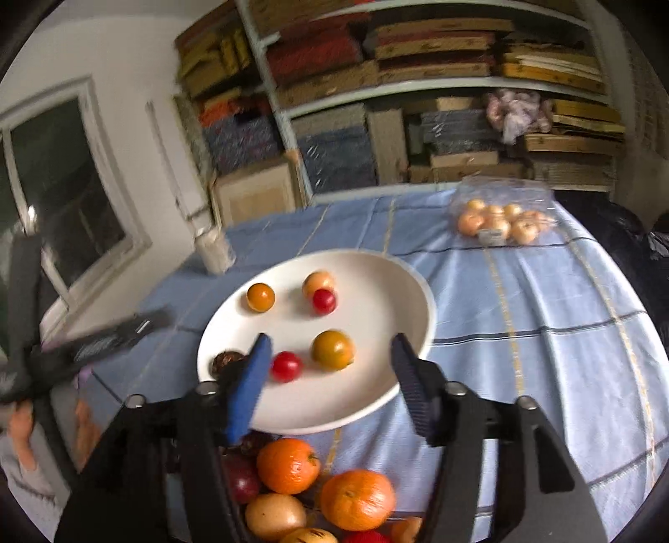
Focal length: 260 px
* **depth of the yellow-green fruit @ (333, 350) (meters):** 0.212
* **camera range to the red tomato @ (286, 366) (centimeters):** 21.6
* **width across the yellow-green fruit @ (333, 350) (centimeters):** 3.7
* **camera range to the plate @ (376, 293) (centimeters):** 30.1
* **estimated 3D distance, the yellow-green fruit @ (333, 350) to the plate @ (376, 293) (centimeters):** 11.1
